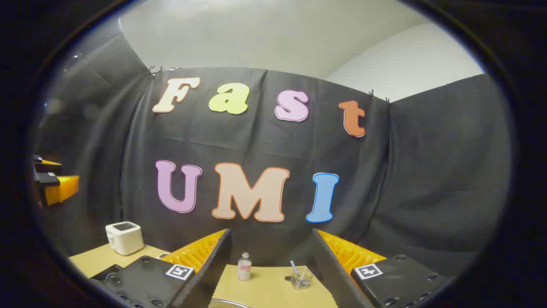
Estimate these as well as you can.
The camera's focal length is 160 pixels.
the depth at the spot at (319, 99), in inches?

38.1 inches.

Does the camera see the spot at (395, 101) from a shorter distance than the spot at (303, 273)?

No.

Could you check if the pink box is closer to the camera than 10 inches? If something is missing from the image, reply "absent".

absent

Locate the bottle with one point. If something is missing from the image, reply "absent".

(244, 266)

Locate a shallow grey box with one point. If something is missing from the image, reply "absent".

absent

